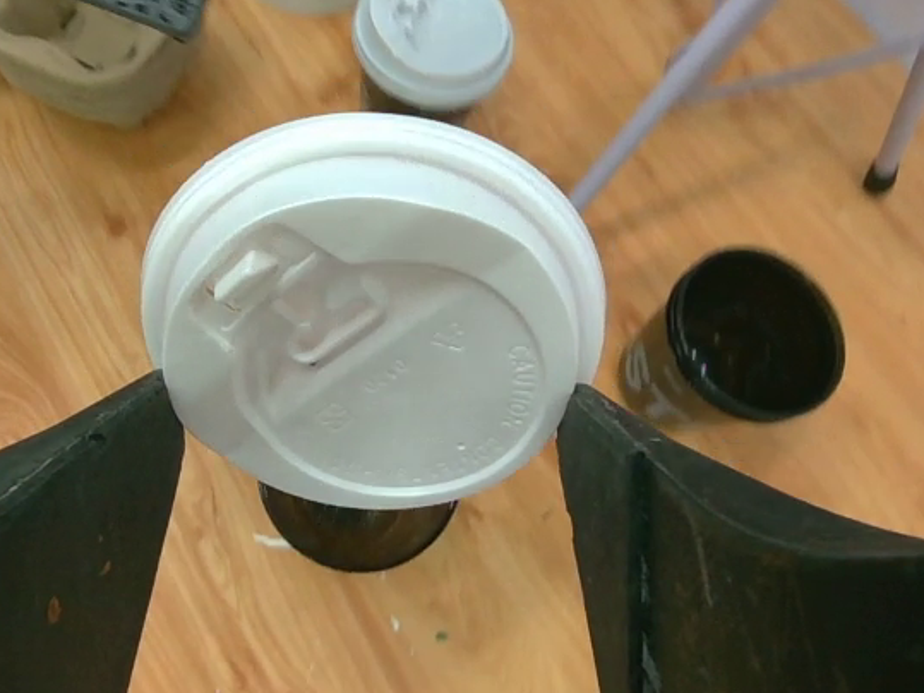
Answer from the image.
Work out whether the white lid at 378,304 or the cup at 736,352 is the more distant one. The cup.
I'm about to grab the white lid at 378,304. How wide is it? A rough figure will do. ~8 cm.
